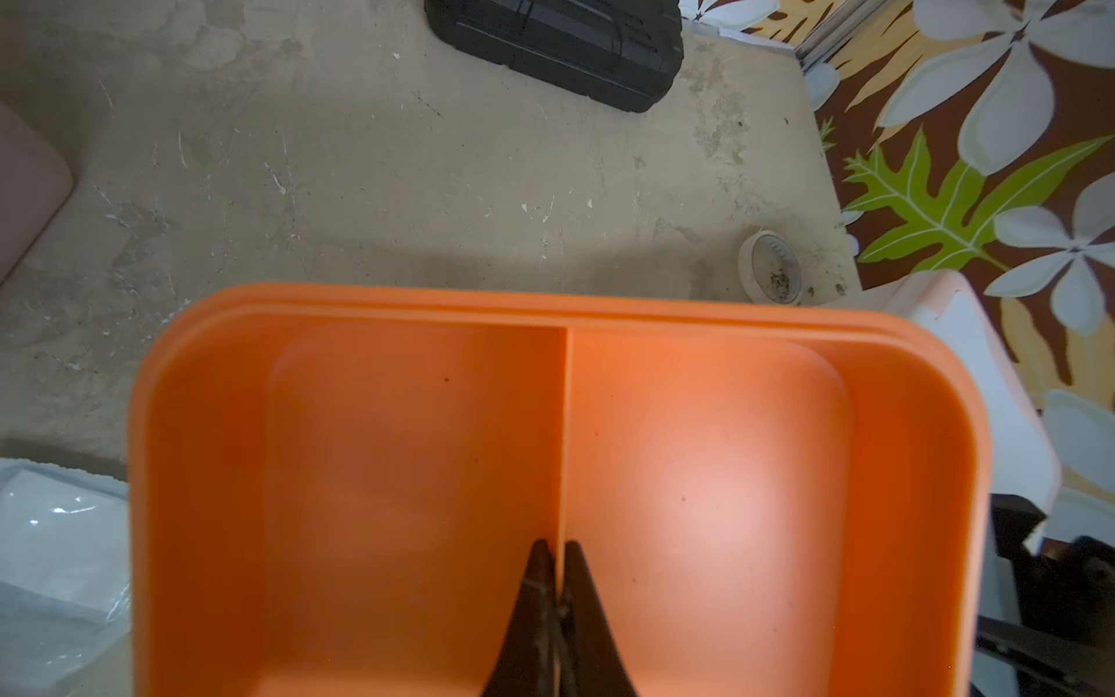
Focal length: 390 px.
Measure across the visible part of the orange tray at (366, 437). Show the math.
Actual span ≈ 16.6 cm
Edges: (131, 491), (988, 491)
Apparent span = 988 - 131 = 857 px
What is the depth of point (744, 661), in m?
0.110
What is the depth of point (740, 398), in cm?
10.7
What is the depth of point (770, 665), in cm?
11.0
